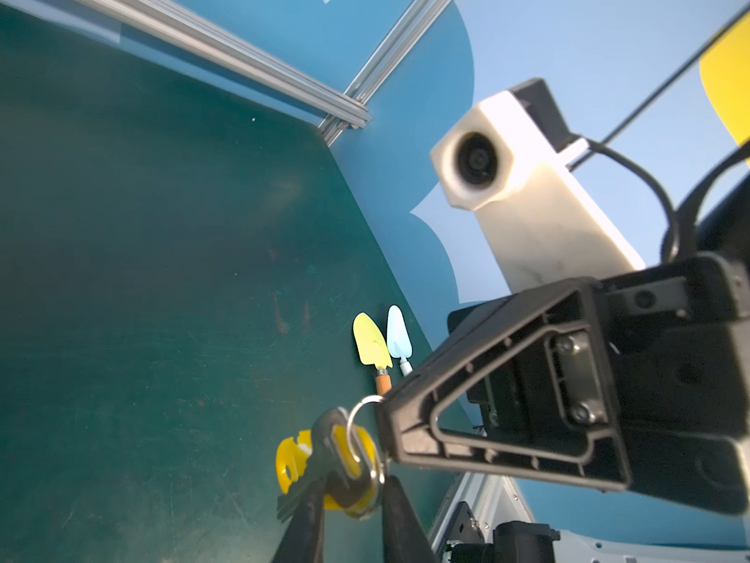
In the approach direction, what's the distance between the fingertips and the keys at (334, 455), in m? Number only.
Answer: 0.009
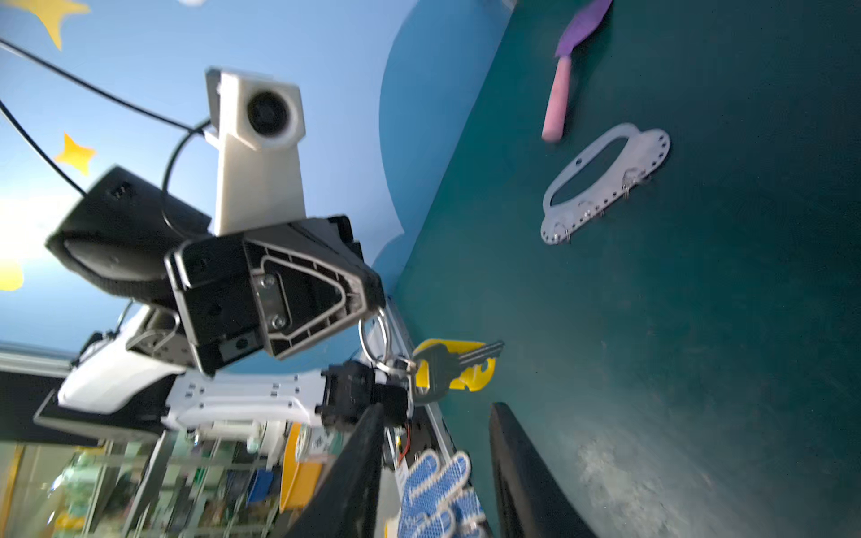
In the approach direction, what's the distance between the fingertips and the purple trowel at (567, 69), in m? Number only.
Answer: 0.390
